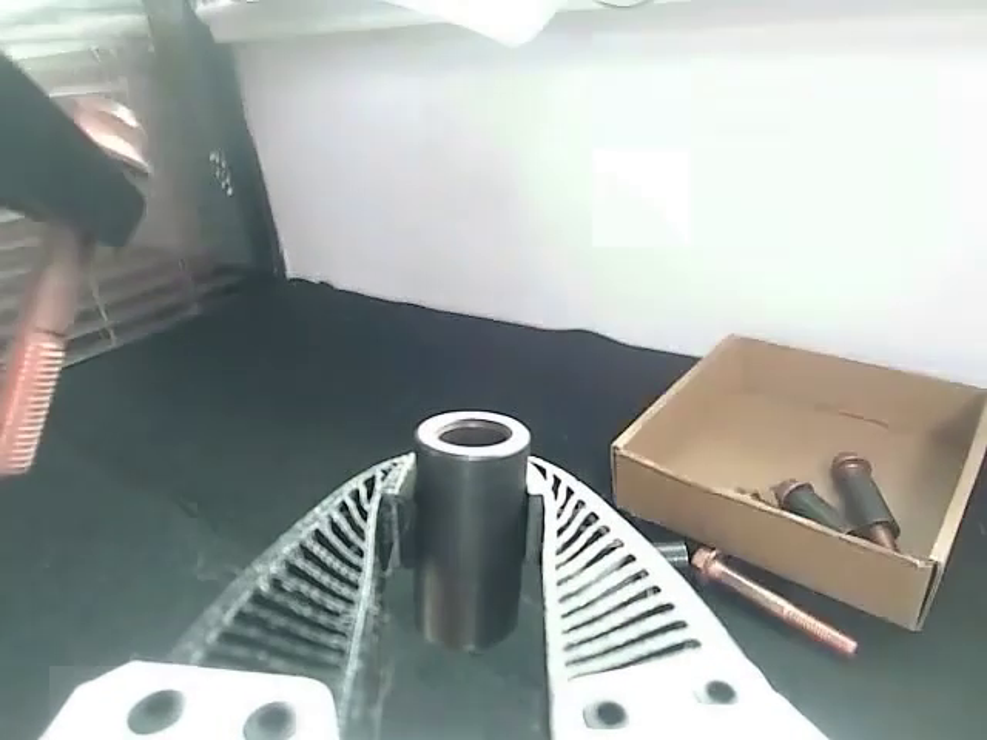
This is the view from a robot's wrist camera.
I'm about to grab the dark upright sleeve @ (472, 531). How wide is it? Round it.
2 centimeters.
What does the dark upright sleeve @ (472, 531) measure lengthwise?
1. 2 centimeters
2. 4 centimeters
2
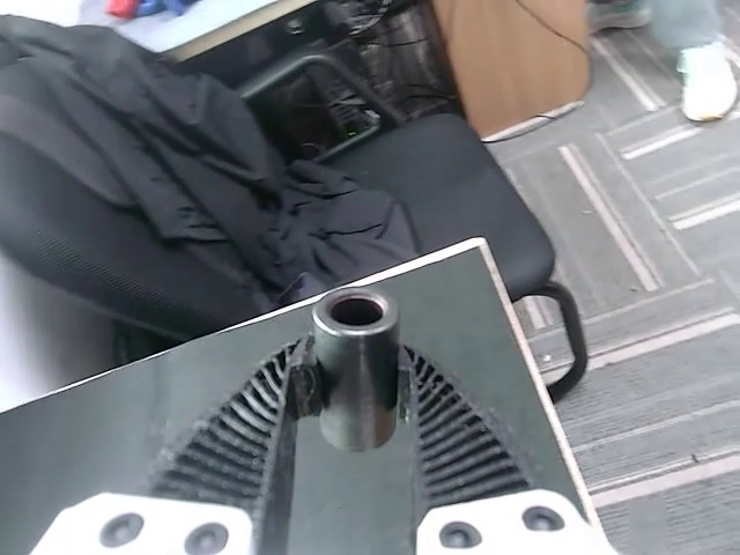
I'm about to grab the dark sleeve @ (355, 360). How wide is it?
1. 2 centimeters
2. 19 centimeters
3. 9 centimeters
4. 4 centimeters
1
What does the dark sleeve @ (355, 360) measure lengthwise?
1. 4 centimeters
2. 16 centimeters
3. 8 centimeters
1
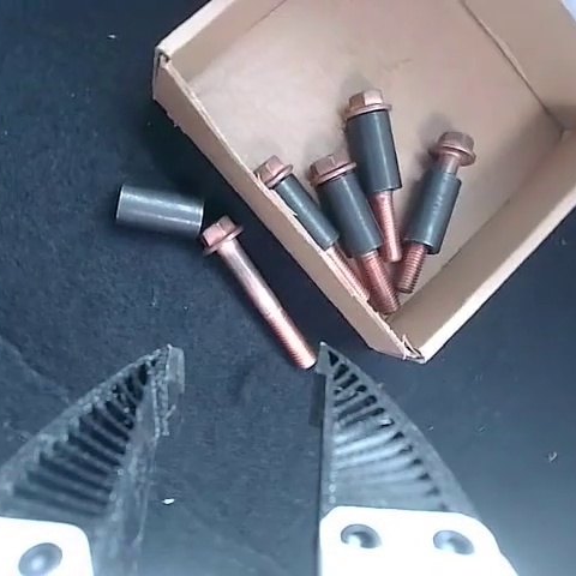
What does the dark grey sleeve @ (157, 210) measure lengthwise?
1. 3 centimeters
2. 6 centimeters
1
